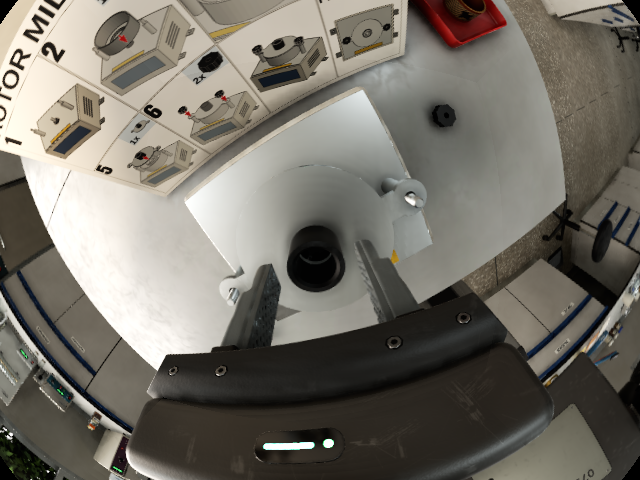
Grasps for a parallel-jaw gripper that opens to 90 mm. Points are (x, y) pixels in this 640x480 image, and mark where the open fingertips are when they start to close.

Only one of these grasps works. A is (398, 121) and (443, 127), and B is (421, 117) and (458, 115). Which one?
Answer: B

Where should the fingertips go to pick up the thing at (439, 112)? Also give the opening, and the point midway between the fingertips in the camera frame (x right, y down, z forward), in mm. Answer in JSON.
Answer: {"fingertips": [[435, 98], [444, 133]], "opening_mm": 55, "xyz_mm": [178, -183, 278]}

